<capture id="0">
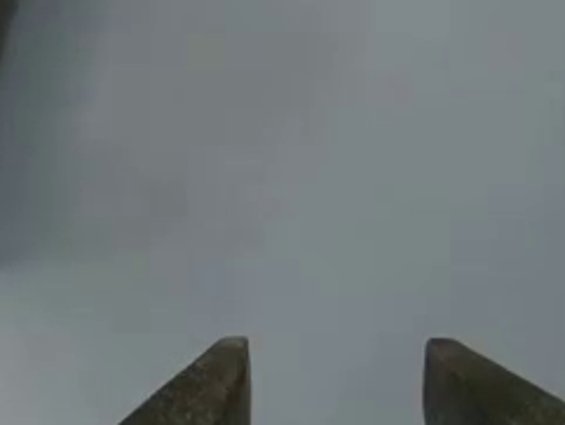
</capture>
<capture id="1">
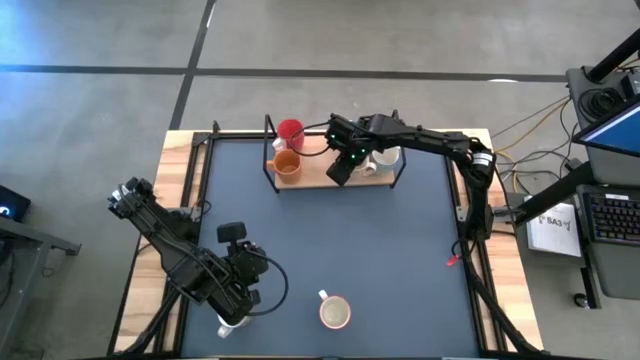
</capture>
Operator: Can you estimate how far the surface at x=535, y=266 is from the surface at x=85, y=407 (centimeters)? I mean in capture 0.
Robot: 22 cm
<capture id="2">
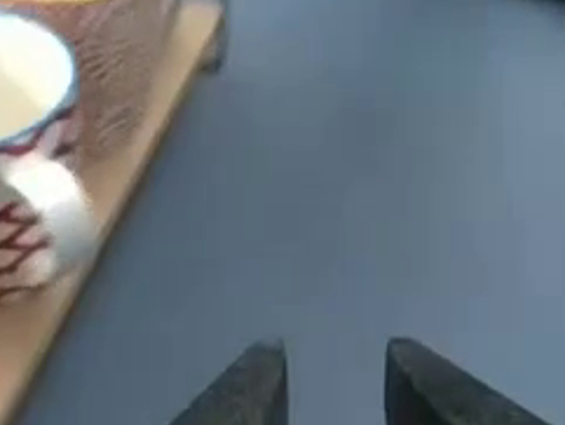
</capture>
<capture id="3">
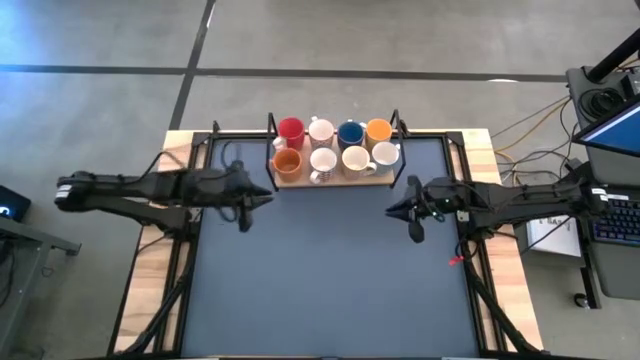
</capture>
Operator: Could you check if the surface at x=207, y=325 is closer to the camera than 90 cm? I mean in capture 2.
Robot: yes
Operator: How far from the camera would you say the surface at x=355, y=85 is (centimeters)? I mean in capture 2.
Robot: 54 cm
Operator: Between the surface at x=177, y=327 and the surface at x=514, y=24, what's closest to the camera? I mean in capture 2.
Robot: the surface at x=177, y=327
